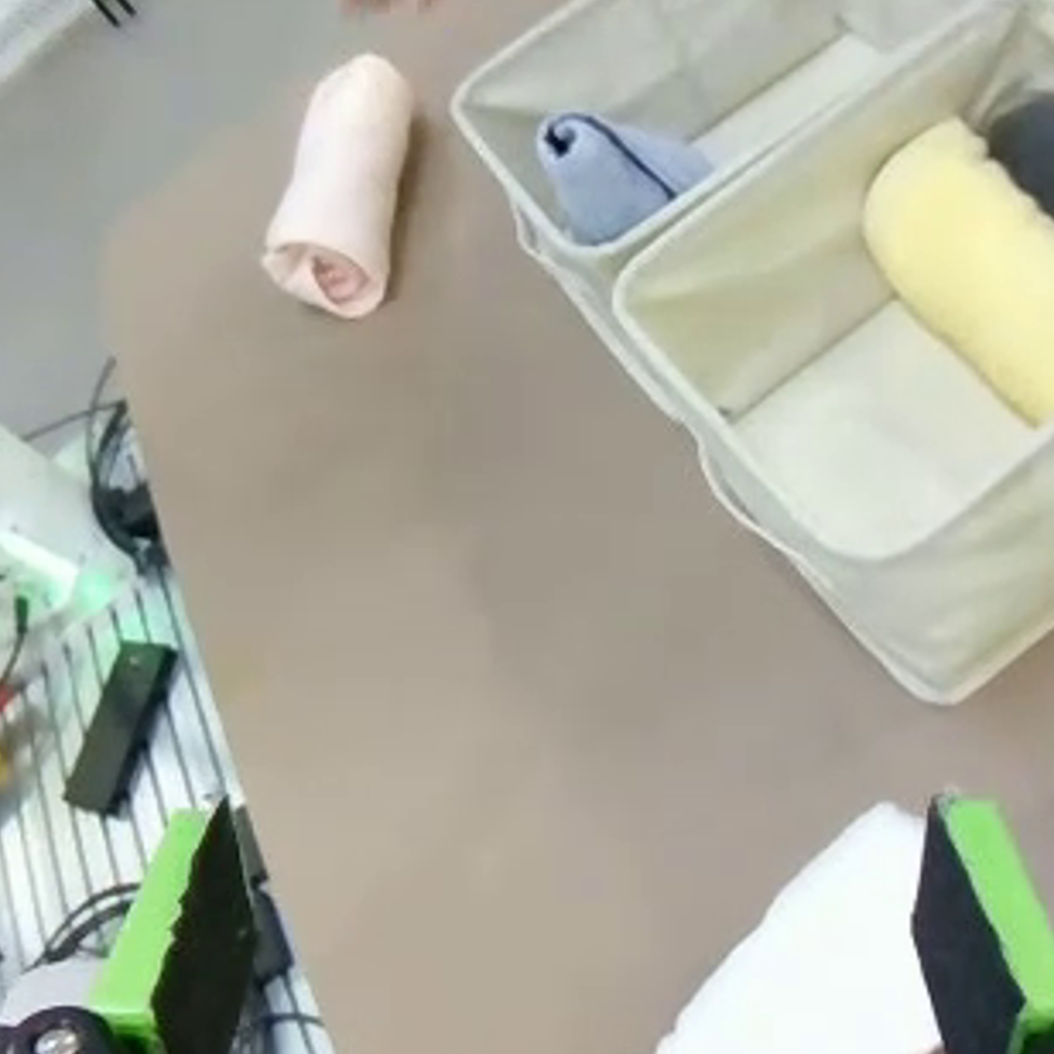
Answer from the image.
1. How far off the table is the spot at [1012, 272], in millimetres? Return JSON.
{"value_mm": 78}
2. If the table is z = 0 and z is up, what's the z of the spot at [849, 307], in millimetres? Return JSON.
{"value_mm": 20}
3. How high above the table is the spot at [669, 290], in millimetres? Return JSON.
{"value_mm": 114}
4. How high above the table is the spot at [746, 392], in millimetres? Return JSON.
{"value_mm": 16}
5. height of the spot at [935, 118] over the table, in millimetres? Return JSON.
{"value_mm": 92}
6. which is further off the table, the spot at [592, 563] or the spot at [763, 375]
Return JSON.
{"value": "spot at [763, 375]"}
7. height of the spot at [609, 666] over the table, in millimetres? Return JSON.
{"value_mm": 0}
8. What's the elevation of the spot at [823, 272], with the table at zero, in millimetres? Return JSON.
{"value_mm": 56}
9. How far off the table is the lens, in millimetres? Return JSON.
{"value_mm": 535}
